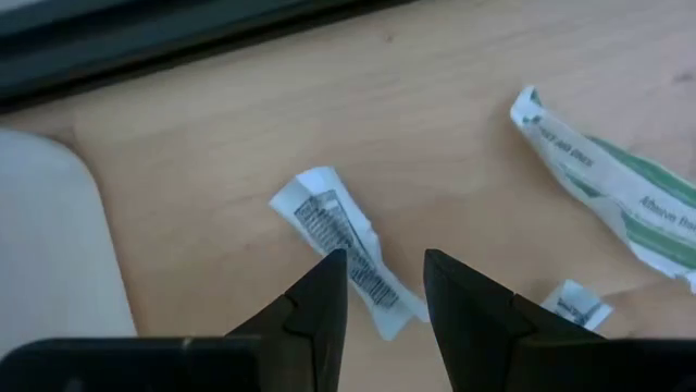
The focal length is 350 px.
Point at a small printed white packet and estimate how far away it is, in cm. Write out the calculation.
Position in the image: (339, 242)
Edges: (293, 177), (413, 317)
Span in the image = √((413 - 293)² + (317 - 177)²) = 184 px
Real span ≈ 6.2 cm
Depth = focal length × real span / span in the image = 350 × 6.2 / 184 = 11.8 cm
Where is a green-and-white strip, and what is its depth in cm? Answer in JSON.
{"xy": [609, 186], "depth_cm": 11.3}
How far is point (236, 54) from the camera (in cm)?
11.4
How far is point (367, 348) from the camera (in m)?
0.124
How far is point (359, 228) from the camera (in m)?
0.112
